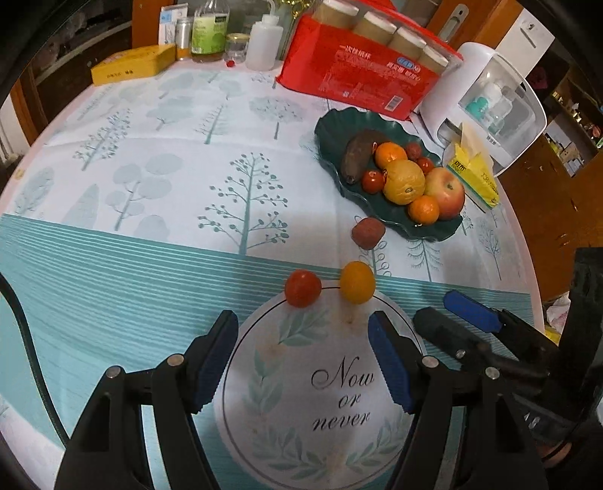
Q: How wide must the gripper open to fit around the brownish-red round fruit? Roughly is fine.
A: 3 cm
Q: How wide must the gripper open to fit around the yellow tomato at [356, 283]? Roughly is fine.
A: 3 cm
Q: How wide must the gripper open to fit around the red tomato at [302, 288]? Roughly is fine.
A: 3 cm
Q: Which is closest to the camera between the yellow tissue pack and the brownish-red round fruit?
A: The brownish-red round fruit
Q: What's the camera's distance to the red tomato at [302, 288]? Roughly is fine.
A: 17 cm
Q: Can you tell me which is farther away, the yellow tomato at [356, 283] or the dark green plate?
A: The dark green plate
